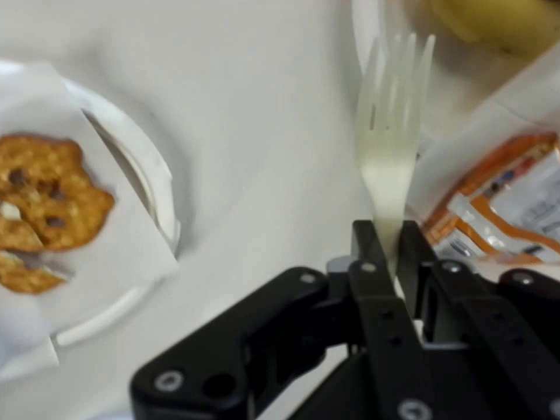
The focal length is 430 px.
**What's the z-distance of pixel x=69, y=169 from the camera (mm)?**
Looks like 193 millimetres.

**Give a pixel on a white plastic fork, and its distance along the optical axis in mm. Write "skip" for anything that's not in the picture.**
x=388, y=170, 162 millimetres

